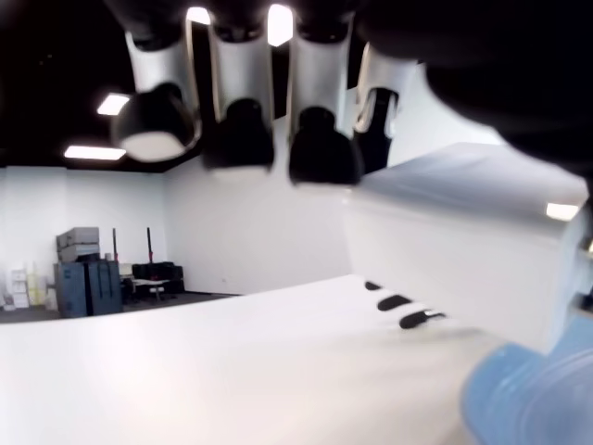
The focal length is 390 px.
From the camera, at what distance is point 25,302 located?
155.69 inches

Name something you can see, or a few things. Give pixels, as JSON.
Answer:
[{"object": "charger", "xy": [473, 251]}]

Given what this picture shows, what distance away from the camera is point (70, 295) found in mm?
3406

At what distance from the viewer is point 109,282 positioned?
146.08 inches

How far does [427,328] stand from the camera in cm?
26.6

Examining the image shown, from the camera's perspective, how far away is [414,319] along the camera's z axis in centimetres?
27.0

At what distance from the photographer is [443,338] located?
0.765ft

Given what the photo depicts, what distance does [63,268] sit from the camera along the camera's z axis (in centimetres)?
337.7

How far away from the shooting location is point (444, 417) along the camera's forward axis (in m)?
0.123
